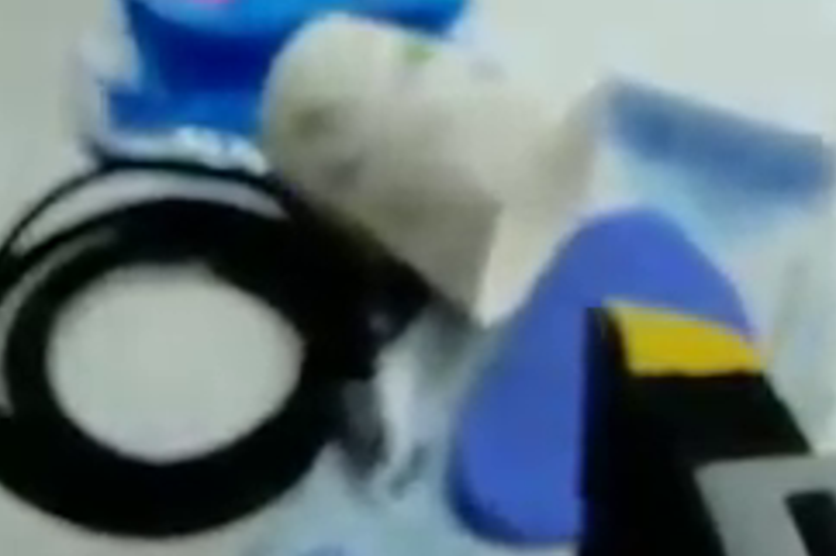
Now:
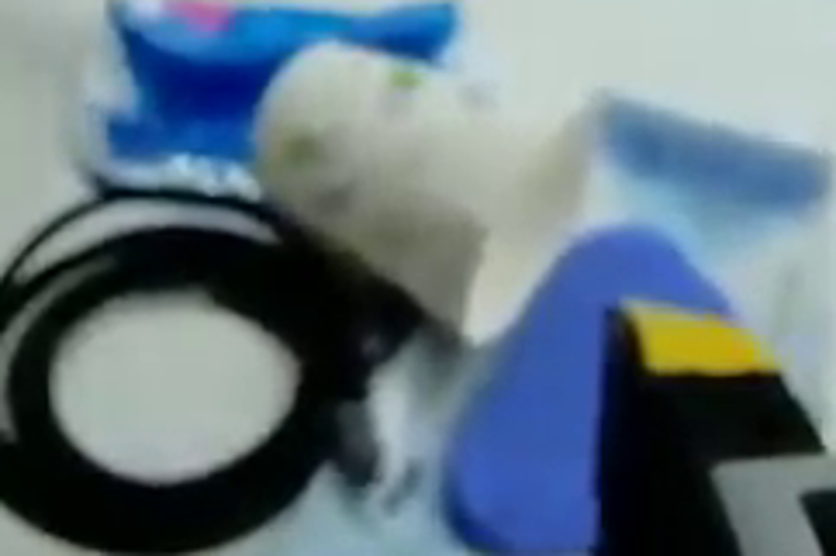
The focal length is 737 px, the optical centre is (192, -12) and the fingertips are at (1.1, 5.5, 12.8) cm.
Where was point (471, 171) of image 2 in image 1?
[483, 147]
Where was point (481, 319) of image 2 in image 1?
[492, 298]
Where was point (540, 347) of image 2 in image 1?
[546, 329]
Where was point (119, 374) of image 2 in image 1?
[118, 348]
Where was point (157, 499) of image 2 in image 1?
[157, 477]
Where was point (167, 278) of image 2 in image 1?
[168, 250]
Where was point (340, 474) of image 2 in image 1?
[345, 455]
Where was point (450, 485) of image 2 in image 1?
[456, 468]
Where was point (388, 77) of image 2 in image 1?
[400, 52]
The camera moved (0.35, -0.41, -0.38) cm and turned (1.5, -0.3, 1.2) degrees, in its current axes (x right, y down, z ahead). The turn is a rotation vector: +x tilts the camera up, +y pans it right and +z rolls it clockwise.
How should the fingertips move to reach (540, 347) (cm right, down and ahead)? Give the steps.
Match in image 1: (546, 329)
Lens distortion: significant, but it mostly cancels in the depth
With the camera's turn undone = (546, 329) rotated by (-1.5, 0.3, -1.2) degrees = (563, 346)
Disparity in x = 563 - 540 = 23 px
Pixels from centre = 563 - 192 = 371 px
Depth = (focal length · move right - pixels from centre · move ahead) / disparity = (737 · 0.35 - 371 · (-0.38)) / 23 = (257.95 - (-140.98)) / 23 = 398.93 / 23 = 17.3 cm
Right of the camera ≈ 9.8 cm
Down from the camera ≈ 10.1 cm
From the fingertips = (right, down, depth) - fingertips = (9.8, 10.1, 17.3) - (1.1, 5.5, 12.8) = (8.7, 4.6, 4.5) cm
Is that point where the fingertips would close? no
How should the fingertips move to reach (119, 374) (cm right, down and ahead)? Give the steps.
Match in image 1: (118, 348)
Lens distortion: too large to triangulate
Estimated depth ≈ 18.6 cm
Right of the camera ≈ -2.1 cm
Down from the camera ≈ 10.9 cm
From the fingertips = (right, down, depth) - fingertips = (-2.1, 10.9, 18.6) - (1.1, 5.5, 12.8) = (-3.2, 5.4, 5.8) cm
Is that point where the fingertips would close? no
